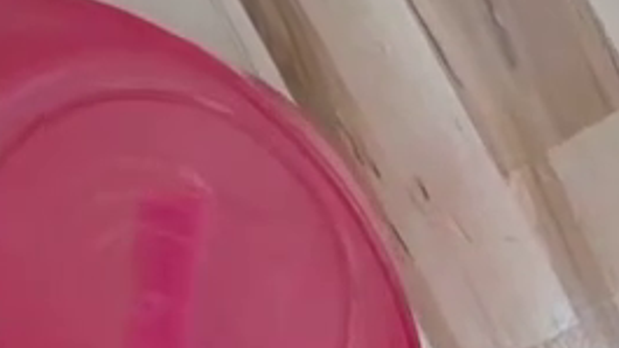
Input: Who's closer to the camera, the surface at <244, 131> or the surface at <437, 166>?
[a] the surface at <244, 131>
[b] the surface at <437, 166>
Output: a
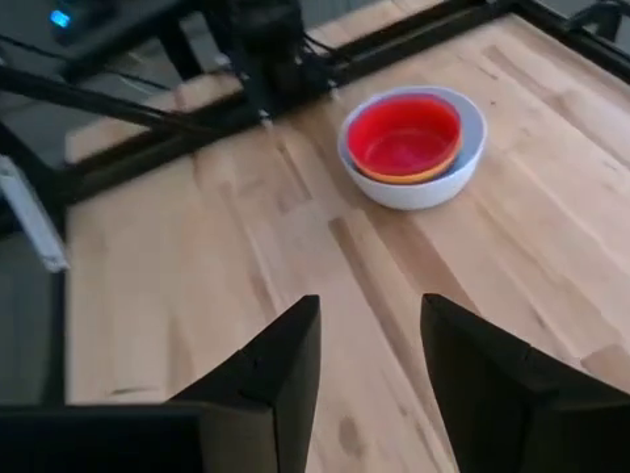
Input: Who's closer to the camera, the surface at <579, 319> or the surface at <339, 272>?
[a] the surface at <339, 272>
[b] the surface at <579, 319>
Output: b
